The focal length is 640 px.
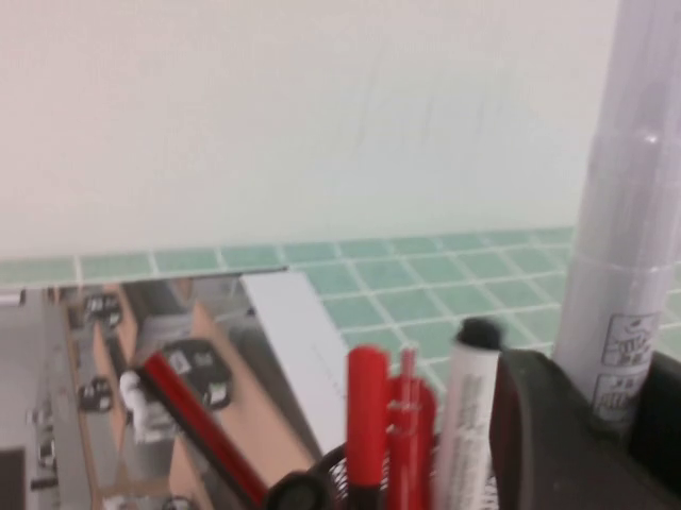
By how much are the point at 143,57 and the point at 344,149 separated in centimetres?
16.3

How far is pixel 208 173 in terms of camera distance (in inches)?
18.28

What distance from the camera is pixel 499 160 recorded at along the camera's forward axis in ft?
1.858

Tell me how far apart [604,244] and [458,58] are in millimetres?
424

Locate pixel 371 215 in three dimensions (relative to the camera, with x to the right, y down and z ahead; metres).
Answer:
(0.032, -0.041, 0.544)

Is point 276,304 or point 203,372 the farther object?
point 276,304

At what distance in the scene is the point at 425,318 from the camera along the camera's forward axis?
45.8cm

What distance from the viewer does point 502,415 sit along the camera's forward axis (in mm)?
113

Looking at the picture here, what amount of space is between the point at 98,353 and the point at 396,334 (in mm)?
188

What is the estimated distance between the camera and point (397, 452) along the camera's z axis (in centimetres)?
18.0

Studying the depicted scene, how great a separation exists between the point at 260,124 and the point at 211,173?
0.050m

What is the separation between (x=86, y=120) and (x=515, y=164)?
14.12 inches

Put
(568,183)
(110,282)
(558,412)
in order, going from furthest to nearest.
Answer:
(568,183) → (110,282) → (558,412)

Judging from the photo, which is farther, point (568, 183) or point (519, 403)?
point (568, 183)

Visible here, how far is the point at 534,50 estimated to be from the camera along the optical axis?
513mm

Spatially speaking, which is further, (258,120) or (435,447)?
(258,120)

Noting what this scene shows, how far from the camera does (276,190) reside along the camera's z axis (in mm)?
495

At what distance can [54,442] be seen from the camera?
305mm

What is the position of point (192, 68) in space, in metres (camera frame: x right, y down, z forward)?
(-0.091, -0.125, 0.415)

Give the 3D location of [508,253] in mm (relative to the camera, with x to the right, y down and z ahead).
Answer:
(154, -9, 571)

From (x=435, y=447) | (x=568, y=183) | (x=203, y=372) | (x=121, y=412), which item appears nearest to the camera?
(x=435, y=447)

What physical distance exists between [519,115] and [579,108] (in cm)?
6.3

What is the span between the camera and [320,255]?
512 millimetres
